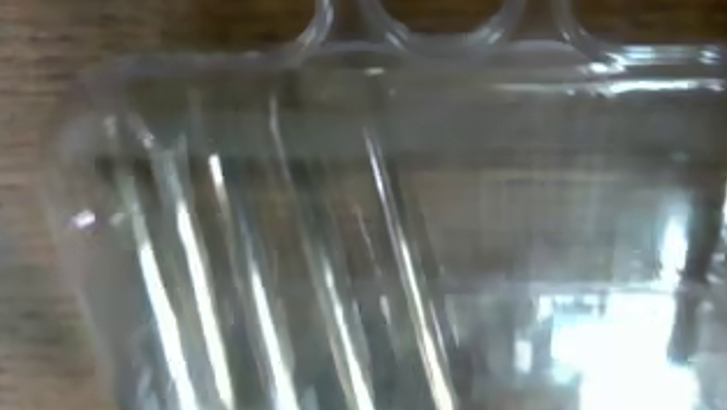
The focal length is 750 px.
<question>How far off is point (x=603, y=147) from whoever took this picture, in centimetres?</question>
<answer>8.2</answer>
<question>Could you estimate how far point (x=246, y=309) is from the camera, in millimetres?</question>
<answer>99</answer>
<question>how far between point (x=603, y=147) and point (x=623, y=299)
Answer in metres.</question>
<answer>0.023</answer>
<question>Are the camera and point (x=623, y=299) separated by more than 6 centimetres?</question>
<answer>yes</answer>
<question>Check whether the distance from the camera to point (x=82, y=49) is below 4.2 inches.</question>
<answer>yes</answer>
